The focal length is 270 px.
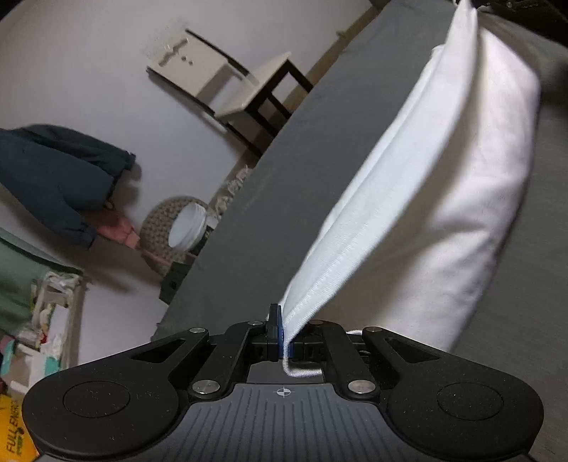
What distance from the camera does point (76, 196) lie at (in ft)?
2.564

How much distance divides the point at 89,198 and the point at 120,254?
527 mm

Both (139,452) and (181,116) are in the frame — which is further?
(181,116)

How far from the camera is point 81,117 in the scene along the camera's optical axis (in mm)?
962

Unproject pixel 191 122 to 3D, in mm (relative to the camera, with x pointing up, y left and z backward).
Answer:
(714, 519, -1329)

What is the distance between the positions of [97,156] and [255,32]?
1.185 meters

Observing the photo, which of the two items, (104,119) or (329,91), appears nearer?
(329,91)

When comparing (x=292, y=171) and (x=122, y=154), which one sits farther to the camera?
(x=122, y=154)

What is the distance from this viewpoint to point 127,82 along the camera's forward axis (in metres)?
1.037

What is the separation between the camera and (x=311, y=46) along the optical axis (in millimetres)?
1483

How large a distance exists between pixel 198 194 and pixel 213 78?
697 mm

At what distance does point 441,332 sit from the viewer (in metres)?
0.173

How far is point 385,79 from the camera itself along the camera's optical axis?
15.39 inches

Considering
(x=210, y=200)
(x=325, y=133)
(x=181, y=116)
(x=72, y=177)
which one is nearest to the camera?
(x=325, y=133)

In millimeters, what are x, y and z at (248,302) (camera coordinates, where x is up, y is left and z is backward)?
(-75, 48, -369)

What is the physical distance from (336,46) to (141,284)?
2.116 metres

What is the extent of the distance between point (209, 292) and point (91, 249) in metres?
1.108

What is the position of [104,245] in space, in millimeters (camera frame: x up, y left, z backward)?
(20, 946, -1197)

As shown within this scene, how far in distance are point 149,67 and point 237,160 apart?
801 mm

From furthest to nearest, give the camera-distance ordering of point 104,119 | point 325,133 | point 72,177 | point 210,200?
point 210,200 → point 104,119 → point 72,177 → point 325,133

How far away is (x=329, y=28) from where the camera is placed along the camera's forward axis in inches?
58.35

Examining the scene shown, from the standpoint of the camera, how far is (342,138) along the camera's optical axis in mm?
394

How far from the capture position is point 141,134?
1198 millimetres
